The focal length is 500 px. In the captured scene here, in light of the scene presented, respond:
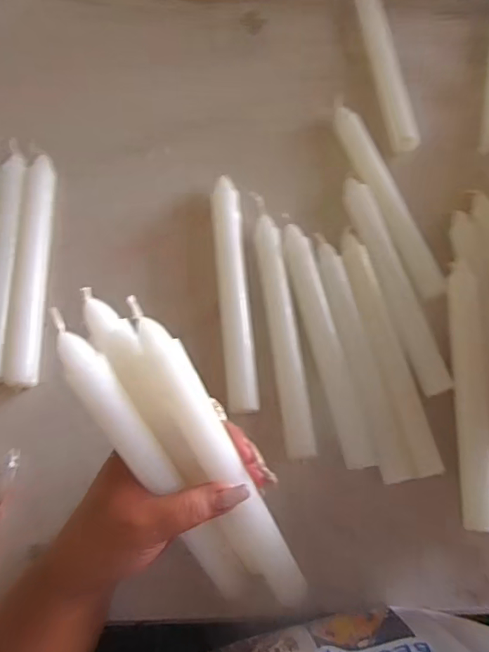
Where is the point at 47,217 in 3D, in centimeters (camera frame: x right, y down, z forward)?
(-16.8, -9.2, 44.1)

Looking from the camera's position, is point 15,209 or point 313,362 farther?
point 15,209

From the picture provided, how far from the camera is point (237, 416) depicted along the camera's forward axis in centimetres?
36.7

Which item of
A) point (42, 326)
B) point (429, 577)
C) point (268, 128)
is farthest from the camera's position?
point (268, 128)

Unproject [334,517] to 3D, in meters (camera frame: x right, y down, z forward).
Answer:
(0.065, 0.138, 0.349)

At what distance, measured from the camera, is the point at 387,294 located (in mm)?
398

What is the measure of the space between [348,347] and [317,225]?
0.369 ft

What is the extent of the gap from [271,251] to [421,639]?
29.1 centimetres

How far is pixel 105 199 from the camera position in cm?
45.5

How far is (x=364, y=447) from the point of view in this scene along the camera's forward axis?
359mm

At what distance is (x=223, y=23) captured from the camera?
1.784 feet

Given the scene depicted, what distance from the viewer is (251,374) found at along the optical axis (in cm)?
37.9

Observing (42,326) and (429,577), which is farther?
(42,326)

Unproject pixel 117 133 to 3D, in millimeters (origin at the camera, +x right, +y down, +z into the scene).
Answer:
(-118, -179, 487)

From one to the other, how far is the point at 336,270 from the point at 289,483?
171 mm

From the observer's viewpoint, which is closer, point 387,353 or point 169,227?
point 387,353

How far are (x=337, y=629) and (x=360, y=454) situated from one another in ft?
0.38

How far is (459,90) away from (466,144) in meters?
0.06

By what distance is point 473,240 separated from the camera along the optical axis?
0.42 metres

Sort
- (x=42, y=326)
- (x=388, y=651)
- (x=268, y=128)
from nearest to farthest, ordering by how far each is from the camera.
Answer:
(x=388, y=651) → (x=42, y=326) → (x=268, y=128)

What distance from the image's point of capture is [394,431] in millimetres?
360

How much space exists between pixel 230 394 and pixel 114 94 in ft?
1.07

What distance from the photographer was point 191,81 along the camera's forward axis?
0.51 meters
